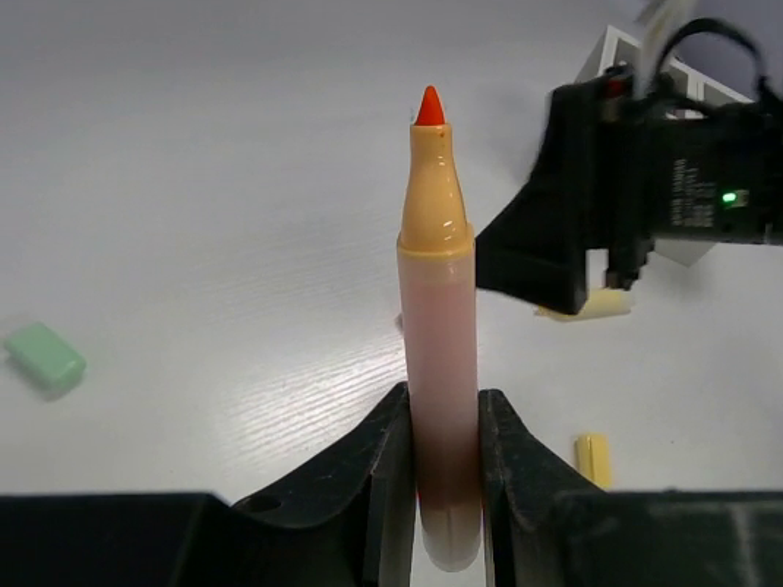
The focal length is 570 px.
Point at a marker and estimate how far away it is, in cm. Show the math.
Location: (436, 237)
Opposite edges: (403, 329), (475, 327)
Size in the image = sqrt((475 - 403)^2 + (329 - 327)^2) = 72 px
Real size: about 1.4 cm
Depth = focal length * real size / size in the image = 570 * 1.4 / 72 = 11.1 cm
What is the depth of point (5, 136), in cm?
40.4
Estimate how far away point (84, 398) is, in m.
0.343
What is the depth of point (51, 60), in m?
0.447
